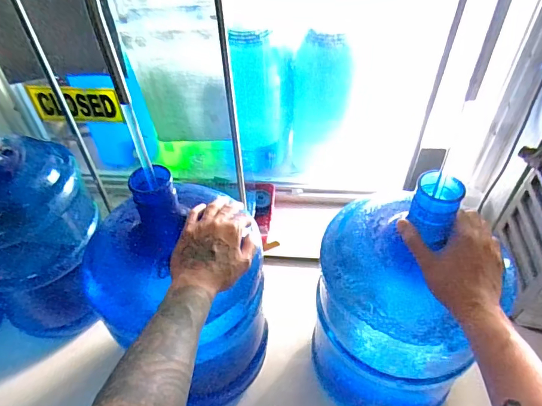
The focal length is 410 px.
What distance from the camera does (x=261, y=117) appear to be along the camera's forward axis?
3.466 ft

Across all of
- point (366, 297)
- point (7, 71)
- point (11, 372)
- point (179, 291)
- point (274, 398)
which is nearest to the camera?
point (179, 291)

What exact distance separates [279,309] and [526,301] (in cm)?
49.8

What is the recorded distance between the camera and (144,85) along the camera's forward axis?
93.6 cm

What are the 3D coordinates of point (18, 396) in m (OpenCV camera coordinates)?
(-0.509, 0.390, 0.821)

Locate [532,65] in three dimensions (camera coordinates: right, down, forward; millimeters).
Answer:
(498, -261, 789)

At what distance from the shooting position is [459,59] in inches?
35.67

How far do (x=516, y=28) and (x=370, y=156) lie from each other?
1.288 feet

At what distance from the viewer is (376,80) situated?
95.0cm

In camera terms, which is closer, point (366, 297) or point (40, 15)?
point (366, 297)

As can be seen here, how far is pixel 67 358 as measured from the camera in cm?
87.3

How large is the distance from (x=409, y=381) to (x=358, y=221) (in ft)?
0.823

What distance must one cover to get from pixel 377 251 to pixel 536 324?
1.737ft

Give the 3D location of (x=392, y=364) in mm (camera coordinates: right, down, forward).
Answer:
(175, 233, 595)

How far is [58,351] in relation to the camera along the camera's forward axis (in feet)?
2.878

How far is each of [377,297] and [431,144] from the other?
62.2cm

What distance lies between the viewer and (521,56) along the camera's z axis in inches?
31.64

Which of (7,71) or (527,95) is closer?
(527,95)

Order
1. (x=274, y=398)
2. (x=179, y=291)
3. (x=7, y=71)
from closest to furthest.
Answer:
(x=179, y=291), (x=274, y=398), (x=7, y=71)

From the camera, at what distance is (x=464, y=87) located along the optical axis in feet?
3.028

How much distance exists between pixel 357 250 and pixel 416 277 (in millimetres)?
81

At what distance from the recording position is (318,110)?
99.3 cm
